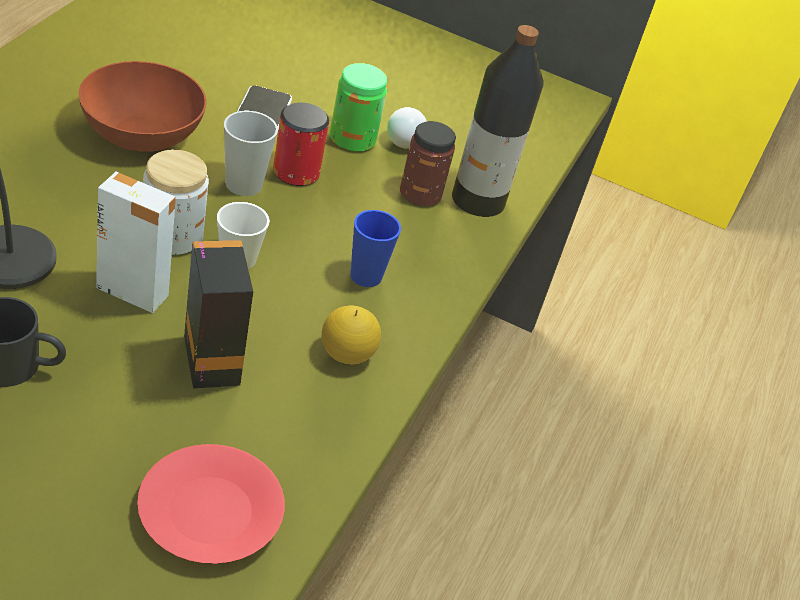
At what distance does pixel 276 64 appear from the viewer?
2.085 meters

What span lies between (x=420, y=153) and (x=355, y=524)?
73.6 cm

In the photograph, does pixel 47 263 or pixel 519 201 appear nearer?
pixel 47 263

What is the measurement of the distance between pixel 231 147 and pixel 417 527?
0.827 meters

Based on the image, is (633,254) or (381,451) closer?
(381,451)

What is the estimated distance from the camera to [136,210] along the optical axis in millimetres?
1493

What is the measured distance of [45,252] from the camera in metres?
1.619

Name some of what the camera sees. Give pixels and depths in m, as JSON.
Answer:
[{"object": "cup", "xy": [243, 227], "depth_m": 1.703}, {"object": "bowl", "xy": [142, 104], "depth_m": 1.908}]

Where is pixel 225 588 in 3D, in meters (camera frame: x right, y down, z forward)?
(-0.193, 0.318, 1.319)

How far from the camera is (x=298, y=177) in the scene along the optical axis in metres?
1.836

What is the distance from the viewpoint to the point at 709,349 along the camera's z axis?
8.842ft

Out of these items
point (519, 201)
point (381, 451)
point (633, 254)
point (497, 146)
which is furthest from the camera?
point (633, 254)

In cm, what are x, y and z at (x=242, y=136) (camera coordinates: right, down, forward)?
(-23.8, -24.7, 180.5)

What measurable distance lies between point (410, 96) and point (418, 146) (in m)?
0.311

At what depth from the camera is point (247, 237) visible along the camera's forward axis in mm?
1635

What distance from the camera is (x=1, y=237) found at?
1625 mm

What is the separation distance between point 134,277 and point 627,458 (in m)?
1.216

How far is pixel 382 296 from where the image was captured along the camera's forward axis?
1.707m
